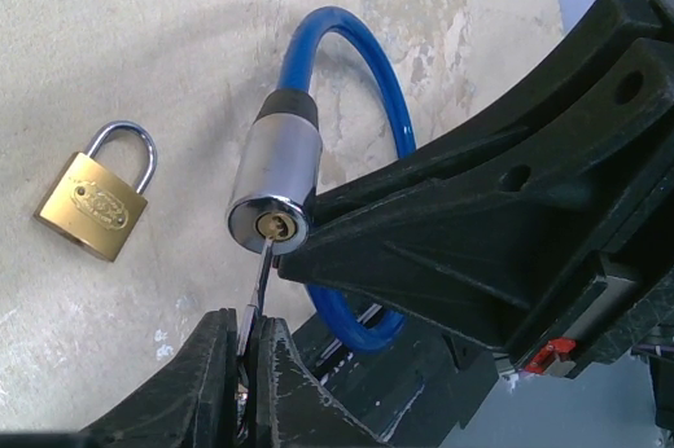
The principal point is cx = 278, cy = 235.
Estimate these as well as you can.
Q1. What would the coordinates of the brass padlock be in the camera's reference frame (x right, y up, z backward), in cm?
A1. (-7.4, 1.1, -22.3)

